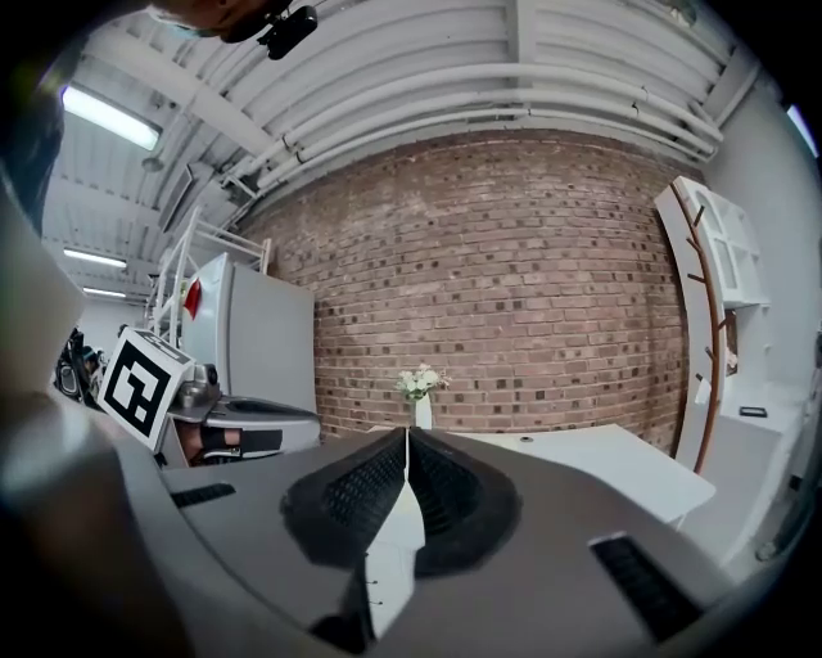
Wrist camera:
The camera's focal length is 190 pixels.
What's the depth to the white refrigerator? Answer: 67.2 cm.
